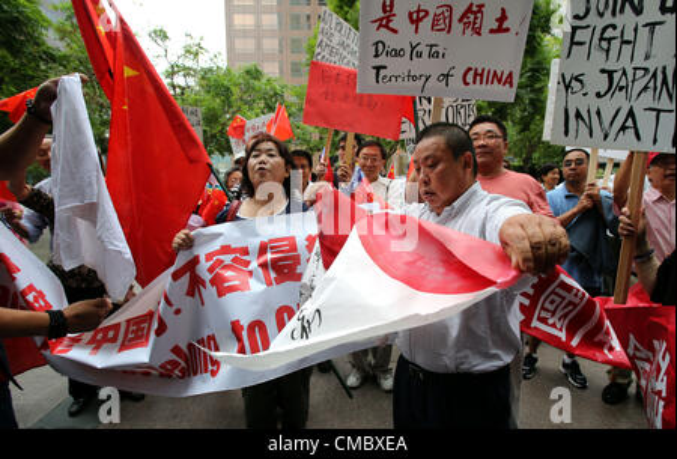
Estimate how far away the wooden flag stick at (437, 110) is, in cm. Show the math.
Endpoints: (438, 97), (435, 122)
True span ≈ 15.2 cm
Apparent span = sqrt((438 - 435)^2 + (122 - 97)^2) = 25 px
Focal length ≈ 350 px
Depth = focal length * true span / apparent span = 350 * 15.2 / 25 = 212.8 cm
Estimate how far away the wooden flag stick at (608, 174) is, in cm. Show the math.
Endpoints: (611, 158), (604, 187)
True span ≈ 31.8 cm
Apparent span = sqrt((611 - 604)^2 + (187 - 158)^2) = 30 px
Depth = focal length * true span / apparent span = 350 * 31.8 / 30 = 371.0 cm
